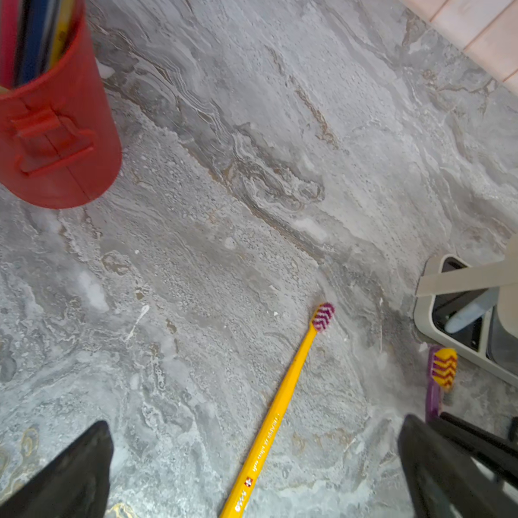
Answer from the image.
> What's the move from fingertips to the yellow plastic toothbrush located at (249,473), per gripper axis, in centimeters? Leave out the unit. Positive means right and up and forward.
(-0.4, -14.1, 6.6)
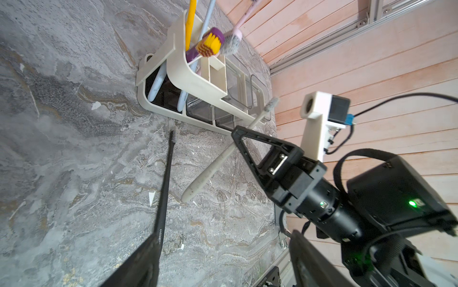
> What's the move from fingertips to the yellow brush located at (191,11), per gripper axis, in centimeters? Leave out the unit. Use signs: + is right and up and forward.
(-3.3, 12.8, 13.6)
